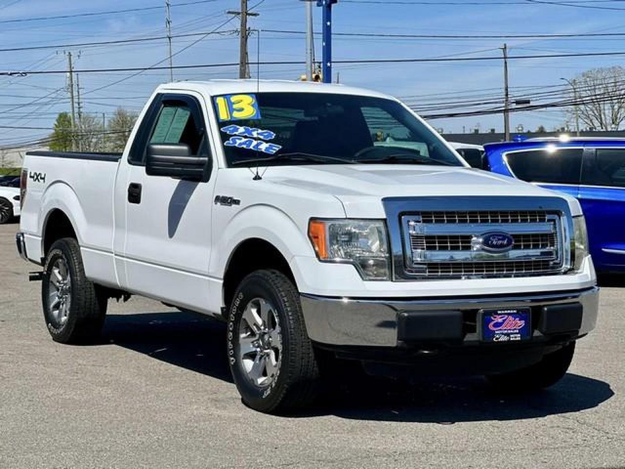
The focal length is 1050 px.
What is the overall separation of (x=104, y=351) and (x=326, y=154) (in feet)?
8.77

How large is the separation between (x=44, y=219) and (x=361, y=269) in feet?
13.5

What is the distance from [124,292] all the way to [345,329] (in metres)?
2.97

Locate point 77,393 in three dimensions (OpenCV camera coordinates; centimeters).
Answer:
(-149, 101, 664)

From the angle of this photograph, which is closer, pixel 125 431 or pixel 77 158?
pixel 125 431

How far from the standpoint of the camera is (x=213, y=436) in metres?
5.59

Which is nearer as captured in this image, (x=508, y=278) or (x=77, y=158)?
(x=508, y=278)

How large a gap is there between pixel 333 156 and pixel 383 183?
1027 mm

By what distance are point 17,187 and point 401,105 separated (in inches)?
1027

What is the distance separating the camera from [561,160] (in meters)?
13.1

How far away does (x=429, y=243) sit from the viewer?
220 inches

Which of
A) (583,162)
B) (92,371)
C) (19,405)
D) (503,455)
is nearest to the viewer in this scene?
(503,455)

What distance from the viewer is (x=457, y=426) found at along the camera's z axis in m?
5.91

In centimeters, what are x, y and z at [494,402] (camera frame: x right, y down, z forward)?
(115, 106, 662)

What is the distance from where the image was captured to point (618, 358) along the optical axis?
26.5 ft

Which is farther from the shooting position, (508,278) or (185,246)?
(185,246)

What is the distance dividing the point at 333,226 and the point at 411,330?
69cm

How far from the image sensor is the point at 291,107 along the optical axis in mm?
7102

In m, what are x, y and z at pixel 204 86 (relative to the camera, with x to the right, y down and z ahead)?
(-0.75, -1.03, 7.28)

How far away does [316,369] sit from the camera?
5816 mm

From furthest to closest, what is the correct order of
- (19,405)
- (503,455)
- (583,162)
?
(583,162) > (19,405) > (503,455)

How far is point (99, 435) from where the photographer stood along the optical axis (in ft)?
18.3

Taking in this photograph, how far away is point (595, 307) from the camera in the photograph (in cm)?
609
